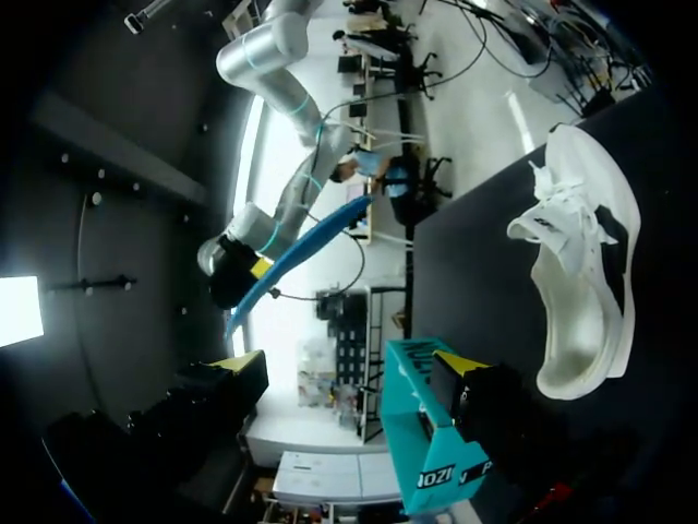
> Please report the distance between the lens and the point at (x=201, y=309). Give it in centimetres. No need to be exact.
294 cm
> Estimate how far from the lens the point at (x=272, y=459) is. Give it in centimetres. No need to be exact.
262 cm
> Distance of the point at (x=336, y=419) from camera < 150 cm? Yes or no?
no
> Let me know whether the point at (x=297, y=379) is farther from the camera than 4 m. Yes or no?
no
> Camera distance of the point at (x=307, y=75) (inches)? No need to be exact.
124 in
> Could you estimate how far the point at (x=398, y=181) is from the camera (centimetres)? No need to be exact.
199 cm
